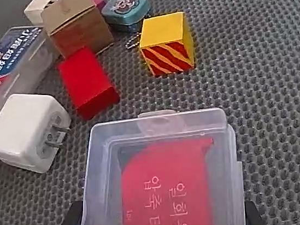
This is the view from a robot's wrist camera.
Q: Do you know how wide the red block at (87, 83) is? Roughly is fine.
A: Roughly 1 in.
